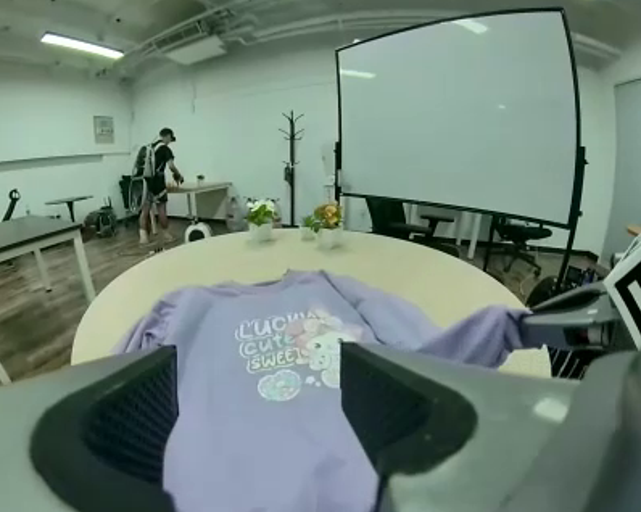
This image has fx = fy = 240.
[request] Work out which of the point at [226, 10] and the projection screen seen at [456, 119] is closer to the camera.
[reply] The projection screen seen at [456, 119] is nearer the lens.
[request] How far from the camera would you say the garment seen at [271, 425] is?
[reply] 0.23 m or so.
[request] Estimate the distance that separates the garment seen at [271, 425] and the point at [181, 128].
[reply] It's about 4.67 m.
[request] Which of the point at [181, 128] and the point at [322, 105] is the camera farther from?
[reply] Probably the point at [181, 128].
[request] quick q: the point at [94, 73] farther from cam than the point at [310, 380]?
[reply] Yes.
